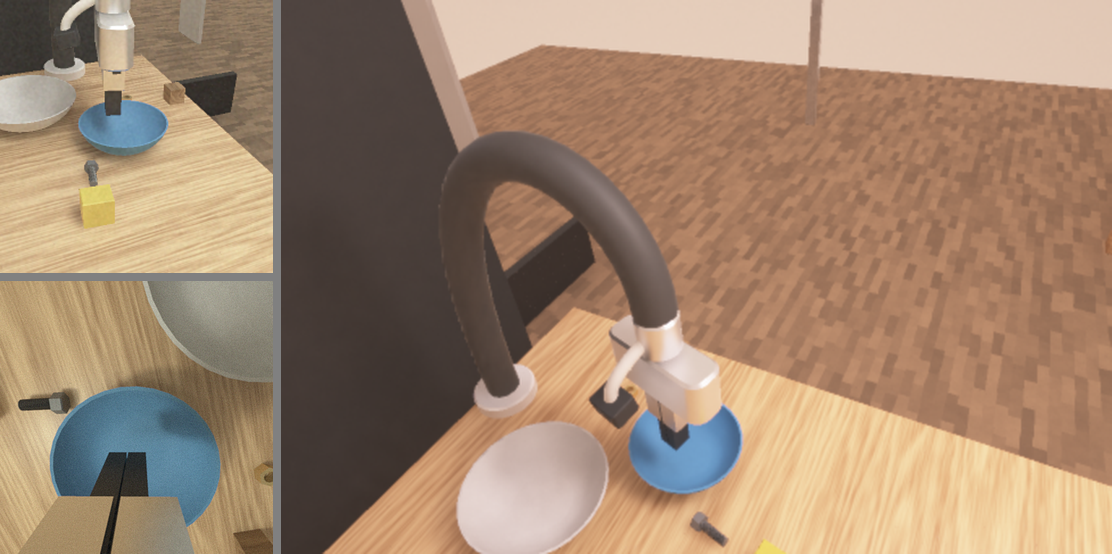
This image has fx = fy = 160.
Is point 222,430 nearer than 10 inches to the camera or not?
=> yes
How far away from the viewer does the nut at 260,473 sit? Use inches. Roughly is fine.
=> Its depth is about 7 inches.
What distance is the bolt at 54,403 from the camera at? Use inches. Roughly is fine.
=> Close to 6 inches.
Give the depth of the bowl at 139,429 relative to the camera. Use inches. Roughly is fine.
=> That's 7 inches.
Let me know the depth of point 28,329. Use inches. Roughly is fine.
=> Point 28,329 sits about 6 inches away.
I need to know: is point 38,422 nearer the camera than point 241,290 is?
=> no
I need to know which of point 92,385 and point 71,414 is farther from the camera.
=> Point 92,385 is deeper.
